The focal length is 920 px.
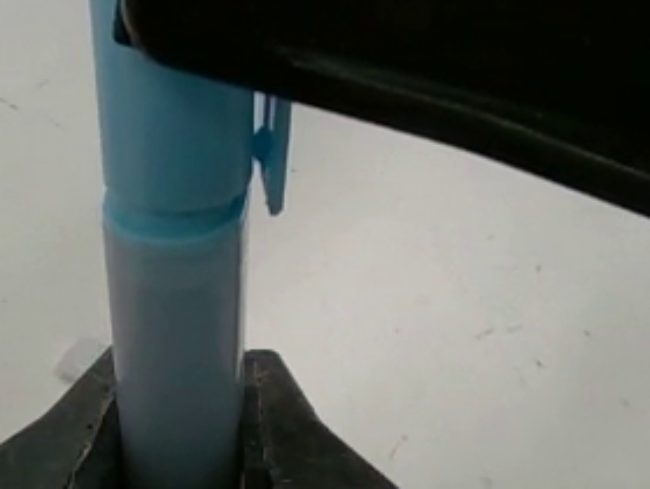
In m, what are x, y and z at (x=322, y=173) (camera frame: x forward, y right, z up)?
(0.616, -0.003, 0.047)

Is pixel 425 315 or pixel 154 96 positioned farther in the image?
pixel 425 315

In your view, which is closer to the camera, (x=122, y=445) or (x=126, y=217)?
(x=126, y=217)

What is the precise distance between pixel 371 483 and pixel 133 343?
28 mm

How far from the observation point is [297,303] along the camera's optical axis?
0.528 metres

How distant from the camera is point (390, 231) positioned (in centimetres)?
59.7

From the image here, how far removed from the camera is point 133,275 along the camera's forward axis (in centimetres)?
8.8

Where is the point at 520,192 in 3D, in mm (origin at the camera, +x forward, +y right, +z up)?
(673, 138, 37)

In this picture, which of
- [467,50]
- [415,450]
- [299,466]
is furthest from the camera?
[415,450]

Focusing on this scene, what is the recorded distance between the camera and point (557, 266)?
24.82 inches

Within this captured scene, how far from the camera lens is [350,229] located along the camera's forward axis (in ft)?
1.921

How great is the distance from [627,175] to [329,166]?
0.545m

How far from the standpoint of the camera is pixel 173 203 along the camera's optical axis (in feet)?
0.273

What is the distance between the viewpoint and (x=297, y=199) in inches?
23.17

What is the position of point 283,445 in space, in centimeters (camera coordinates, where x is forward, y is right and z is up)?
(10.0, -0.5, -2.2)

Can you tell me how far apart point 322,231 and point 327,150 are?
0.081 metres

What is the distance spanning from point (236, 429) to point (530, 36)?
0.059 metres

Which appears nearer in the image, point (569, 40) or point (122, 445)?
point (569, 40)

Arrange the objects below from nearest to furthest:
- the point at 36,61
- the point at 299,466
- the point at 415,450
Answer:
1. the point at 299,466
2. the point at 415,450
3. the point at 36,61

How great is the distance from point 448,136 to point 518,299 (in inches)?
20.95

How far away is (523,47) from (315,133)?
57.4cm

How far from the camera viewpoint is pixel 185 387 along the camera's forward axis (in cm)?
9.7

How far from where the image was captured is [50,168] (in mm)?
534
